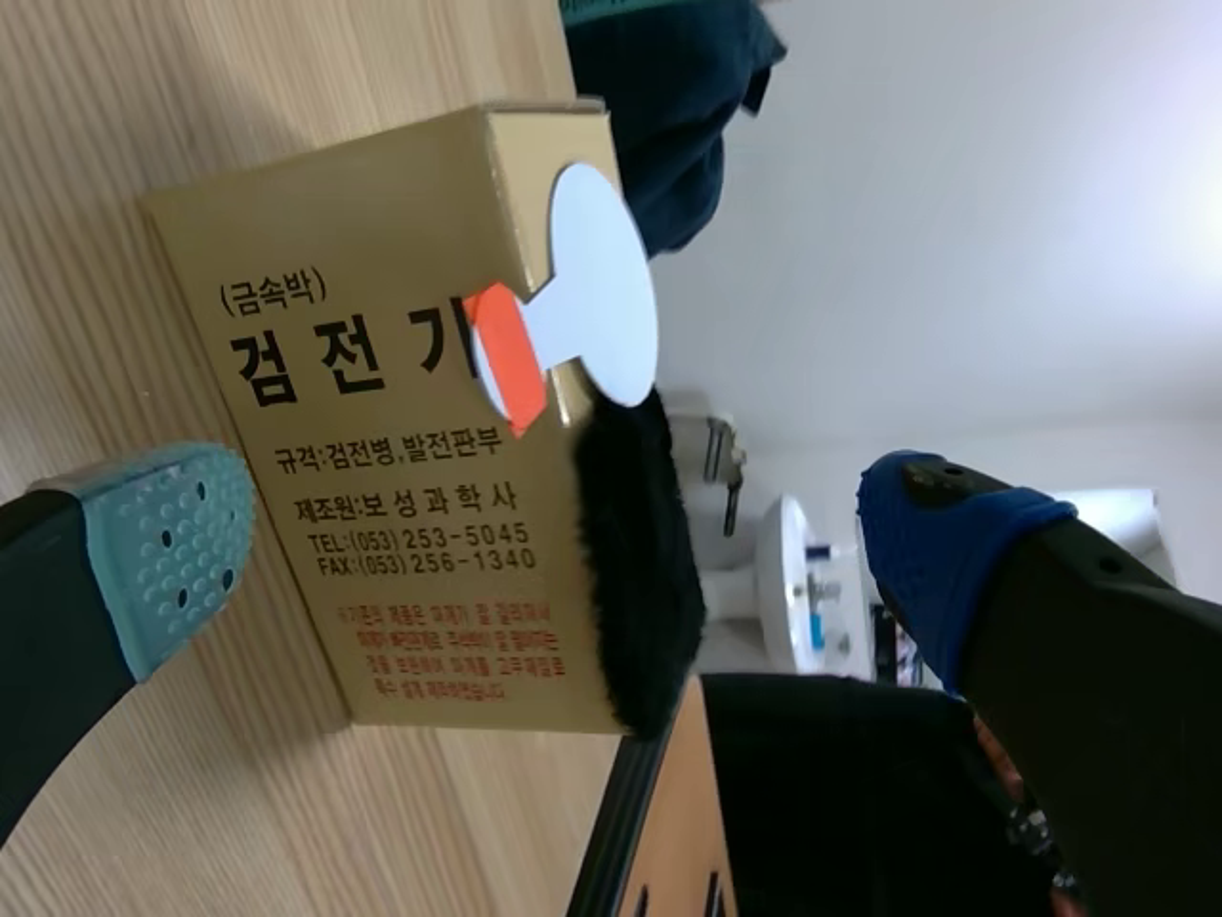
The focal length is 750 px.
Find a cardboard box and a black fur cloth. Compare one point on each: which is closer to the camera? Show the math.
Cardboard box: pixel (329, 266), depth ≈ 18.7 cm
Black fur cloth: pixel (634, 516), depth ≈ 20.9 cm
Depths: 18.7 < 20.9
Closer: cardboard box
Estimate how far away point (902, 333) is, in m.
1.980
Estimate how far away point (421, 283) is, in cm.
18.3
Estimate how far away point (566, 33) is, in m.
0.592
